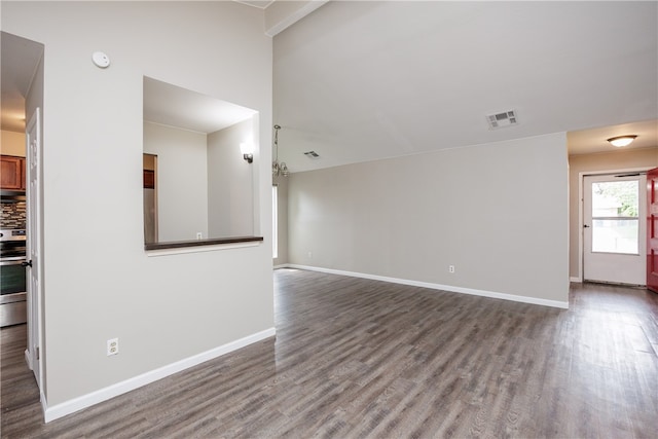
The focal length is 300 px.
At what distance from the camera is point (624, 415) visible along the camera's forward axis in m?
1.95

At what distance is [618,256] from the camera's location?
555 cm

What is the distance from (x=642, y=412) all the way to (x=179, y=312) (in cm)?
343

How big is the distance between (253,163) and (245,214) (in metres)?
0.62

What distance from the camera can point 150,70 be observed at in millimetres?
2342

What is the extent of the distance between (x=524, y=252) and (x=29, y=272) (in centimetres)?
581

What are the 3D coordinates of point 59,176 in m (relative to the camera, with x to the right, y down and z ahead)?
(-1.75, -0.28, 1.93)

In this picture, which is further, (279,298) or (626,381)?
(279,298)

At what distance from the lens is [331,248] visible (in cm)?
691

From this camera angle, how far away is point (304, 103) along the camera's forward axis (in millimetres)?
4488

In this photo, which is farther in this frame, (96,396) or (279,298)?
(279,298)

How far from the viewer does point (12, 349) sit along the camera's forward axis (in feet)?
9.51

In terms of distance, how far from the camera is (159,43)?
94.2 inches

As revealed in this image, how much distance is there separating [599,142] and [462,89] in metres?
3.05

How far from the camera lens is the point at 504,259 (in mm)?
4633

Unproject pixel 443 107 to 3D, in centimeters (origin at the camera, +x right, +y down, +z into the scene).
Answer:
(158, -155, 410)

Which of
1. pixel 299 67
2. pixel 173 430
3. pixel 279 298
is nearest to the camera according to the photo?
pixel 173 430

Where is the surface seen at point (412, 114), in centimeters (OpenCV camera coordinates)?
(123, -154, 437)

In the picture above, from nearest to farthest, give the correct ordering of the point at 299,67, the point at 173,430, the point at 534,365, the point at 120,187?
the point at 173,430 → the point at 120,187 → the point at 534,365 → the point at 299,67

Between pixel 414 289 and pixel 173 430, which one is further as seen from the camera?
pixel 414 289

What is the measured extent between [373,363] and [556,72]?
3.56m

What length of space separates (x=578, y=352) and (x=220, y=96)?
13.8 ft

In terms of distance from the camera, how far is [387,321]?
3.71 meters
